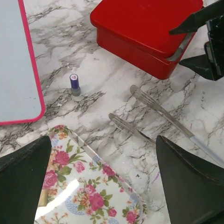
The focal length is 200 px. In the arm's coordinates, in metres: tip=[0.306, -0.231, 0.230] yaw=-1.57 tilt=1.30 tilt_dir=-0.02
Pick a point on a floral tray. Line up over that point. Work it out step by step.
Floral tray: at (86, 196)
Going straight down, the gripper lands at: (97, 177)
Error right in the picture ≈ -0.017 m
Error up in the picture ≈ -0.030 m
Picture right, in the arm's axes = (cos(yaw), sin(yaw)) = (cos(-1.57), sin(-1.57)) = (0.001, -1.000)
Picture up, in the arm's axes = (-sin(yaw), cos(yaw)) = (1.000, 0.001)
Move = error right * picture right + error up * picture up = -0.017 * (0.001, -1.000) + (-0.030) * (1.000, 0.001) = (-0.030, 0.017) m
New position = tip + move = (0.306, -0.231) + (-0.030, 0.017) = (0.276, -0.214) m
Distance to move = sqrt((-0.030)^2 + 0.017^2) = 0.034 m
Lined up to begin with (within 0.02 m)? 0.034 >= 0.02, so no
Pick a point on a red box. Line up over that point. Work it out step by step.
Red box: at (132, 53)
Going straight down, the gripper lands at: (97, 177)
Error right in the picture ≈ 0.064 m
Error up in the picture ≈ 0.238 m
Picture right, in the arm's axes = (cos(yaw), sin(yaw)) = (cos(-1.57), sin(-1.57)) = (0.001, -1.000)
Picture up, in the arm's axes = (-sin(yaw), cos(yaw)) = (1.000, 0.001)
Move = error right * picture right + error up * picture up = 0.064 * (0.001, -1.000) + 0.238 * (1.000, 0.001) = (0.238, -0.064) m
New position = tip + move = (0.306, -0.231) + (0.238, -0.064) = (0.544, -0.295) m
Distance to move = sqrt(0.238^2 + (-0.064)^2) = 0.246 m
Lined up to begin with (within 0.02 m)? 0.246 >= 0.02, so no
